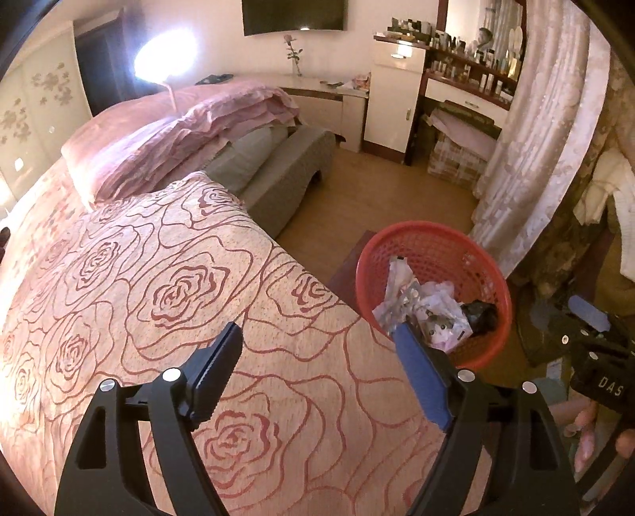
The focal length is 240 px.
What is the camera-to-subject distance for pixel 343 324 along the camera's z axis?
0.180 m

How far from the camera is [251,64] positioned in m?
1.617

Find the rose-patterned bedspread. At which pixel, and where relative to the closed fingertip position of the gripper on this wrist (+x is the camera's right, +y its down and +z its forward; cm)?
[158, 297], offset (-14.4, -0.4, 5.8)

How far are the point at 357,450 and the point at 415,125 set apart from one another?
1553 millimetres

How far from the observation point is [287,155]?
35.73 inches

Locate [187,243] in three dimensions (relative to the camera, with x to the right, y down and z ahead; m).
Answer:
(-0.133, -0.022, 0.227)

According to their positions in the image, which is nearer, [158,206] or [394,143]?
[158,206]

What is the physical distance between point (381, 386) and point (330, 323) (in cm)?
6.1

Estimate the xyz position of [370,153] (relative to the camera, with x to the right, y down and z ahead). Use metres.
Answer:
(0.350, -0.726, 1.454)

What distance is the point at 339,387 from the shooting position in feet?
0.499

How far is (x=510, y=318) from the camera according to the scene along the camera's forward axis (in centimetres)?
22.3

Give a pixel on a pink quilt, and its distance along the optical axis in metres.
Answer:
(178, 135), 0.538 metres

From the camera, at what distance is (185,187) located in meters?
0.286

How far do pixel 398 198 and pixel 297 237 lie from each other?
57.7 centimetres

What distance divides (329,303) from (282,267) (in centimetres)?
5.3

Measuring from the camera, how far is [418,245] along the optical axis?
1.079 ft

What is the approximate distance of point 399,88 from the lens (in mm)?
1016

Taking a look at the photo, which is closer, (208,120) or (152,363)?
(152,363)

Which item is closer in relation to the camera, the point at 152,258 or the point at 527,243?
the point at 152,258
